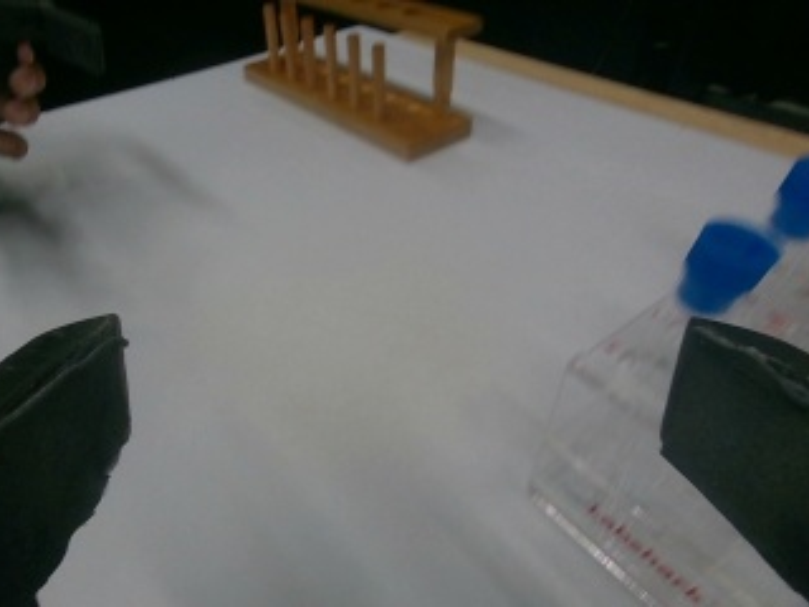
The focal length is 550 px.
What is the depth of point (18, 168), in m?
0.433
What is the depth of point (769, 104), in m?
1.795
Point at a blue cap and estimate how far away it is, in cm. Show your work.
Position in the image: (734, 254)
Edge pixels: (695, 240), (747, 292)
Apparent span = √((747 - 695)² + (292 - 240)²) = 74 px
True span ≈ 1.6 cm
Distance = focal length · true span / apparent span = 550 · 1.6 / 74 = 11.9 cm
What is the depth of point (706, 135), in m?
0.413
